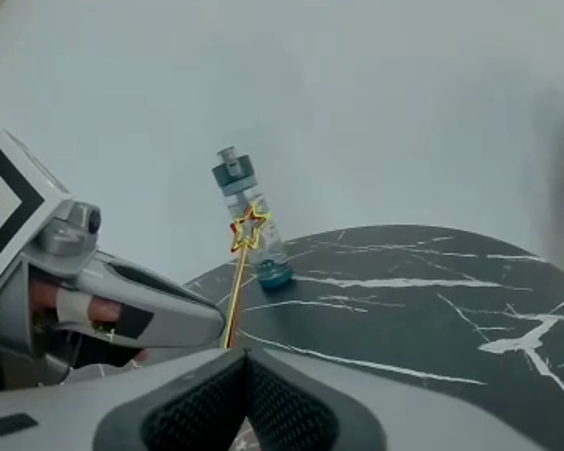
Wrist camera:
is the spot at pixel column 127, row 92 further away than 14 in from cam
Yep.
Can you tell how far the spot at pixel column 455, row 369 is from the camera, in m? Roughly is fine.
About 0.17 m.
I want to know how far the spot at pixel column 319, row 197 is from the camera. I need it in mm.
714 mm, roughly.
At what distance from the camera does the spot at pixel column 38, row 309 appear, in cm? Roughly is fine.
Around 10 cm.
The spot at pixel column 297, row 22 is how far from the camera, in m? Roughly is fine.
Close to 0.58 m.
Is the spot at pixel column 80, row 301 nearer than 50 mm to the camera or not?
Nope.
